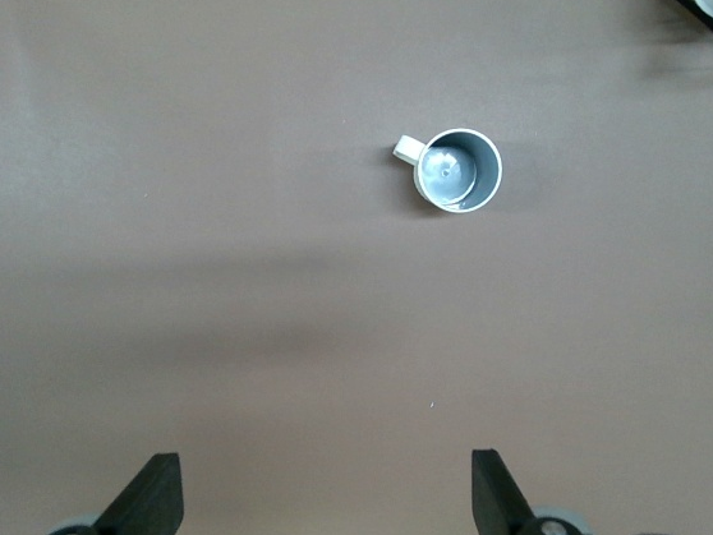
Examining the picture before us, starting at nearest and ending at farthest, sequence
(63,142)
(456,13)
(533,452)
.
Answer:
1. (456,13)
2. (63,142)
3. (533,452)

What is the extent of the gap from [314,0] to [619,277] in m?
0.48

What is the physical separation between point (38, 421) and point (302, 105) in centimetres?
54.5

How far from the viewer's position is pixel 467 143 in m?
0.54

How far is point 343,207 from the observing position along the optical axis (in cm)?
59.5

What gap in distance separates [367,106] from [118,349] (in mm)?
438

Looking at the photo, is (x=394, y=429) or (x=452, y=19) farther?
(x=394, y=429)

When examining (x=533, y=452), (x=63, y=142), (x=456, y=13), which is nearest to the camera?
(x=456, y=13)

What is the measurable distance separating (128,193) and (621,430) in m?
0.69

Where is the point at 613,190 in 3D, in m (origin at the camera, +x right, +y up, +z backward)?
(0.304, 0.090, -0.579)

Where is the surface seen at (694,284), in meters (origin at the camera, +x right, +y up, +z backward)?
(0.412, -0.020, -0.594)

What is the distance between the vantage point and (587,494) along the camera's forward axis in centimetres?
64.7

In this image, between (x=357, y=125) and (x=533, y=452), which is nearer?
(x=357, y=125)

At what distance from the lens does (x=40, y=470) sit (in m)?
0.67

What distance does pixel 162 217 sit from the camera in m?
0.60

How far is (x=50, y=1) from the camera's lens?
568 mm

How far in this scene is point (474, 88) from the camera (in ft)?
1.86

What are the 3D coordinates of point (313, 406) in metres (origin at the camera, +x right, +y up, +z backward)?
(-0.056, -0.182, -0.640)

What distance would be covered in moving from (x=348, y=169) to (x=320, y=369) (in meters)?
0.25

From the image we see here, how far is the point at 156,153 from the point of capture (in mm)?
593

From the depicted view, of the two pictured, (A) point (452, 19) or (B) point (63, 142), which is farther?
(B) point (63, 142)

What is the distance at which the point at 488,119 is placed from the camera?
571 millimetres

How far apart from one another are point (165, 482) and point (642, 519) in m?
0.73
